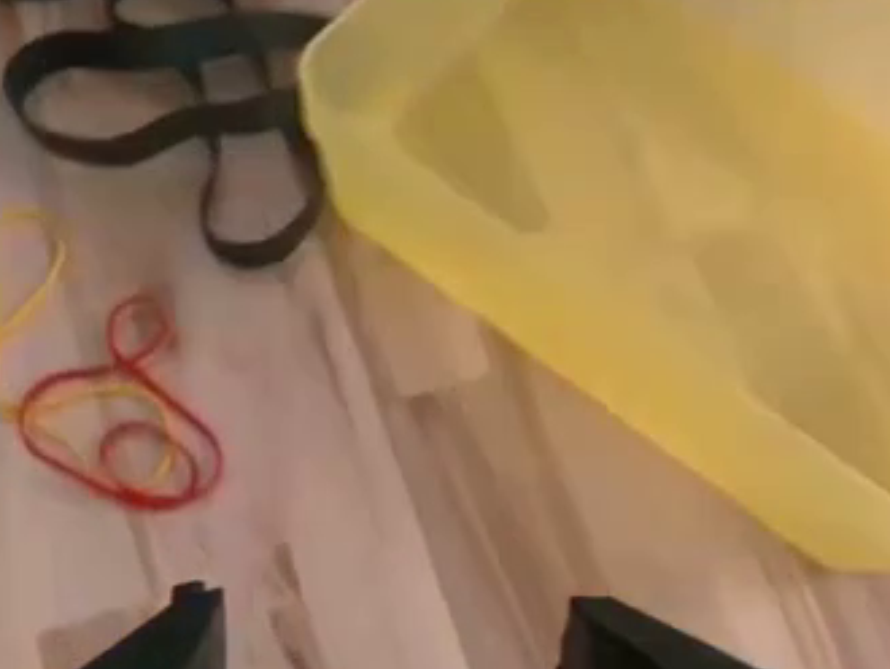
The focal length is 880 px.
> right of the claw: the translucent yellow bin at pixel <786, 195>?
Yep
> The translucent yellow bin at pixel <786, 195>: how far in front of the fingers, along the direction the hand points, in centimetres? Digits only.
25.8
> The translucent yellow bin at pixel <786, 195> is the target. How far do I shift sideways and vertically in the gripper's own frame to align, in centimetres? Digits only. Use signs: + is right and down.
[16.9, -3.6]
